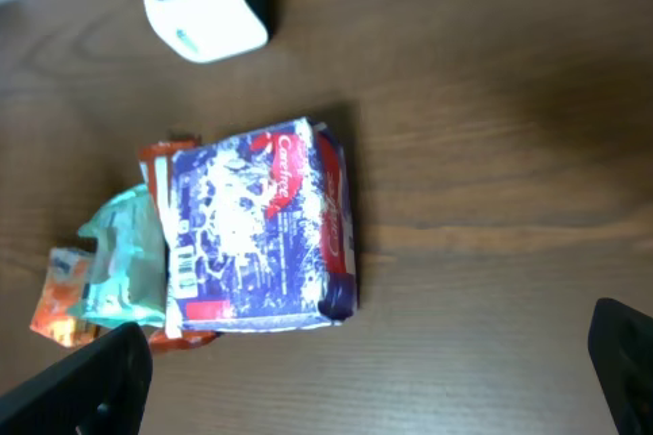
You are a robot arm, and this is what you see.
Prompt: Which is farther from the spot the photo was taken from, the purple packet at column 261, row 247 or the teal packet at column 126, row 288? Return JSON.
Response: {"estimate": "teal packet"}

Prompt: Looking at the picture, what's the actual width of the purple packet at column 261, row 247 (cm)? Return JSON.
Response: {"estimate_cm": 12}

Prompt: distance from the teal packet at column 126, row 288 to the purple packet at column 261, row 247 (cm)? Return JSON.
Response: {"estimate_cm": 14}

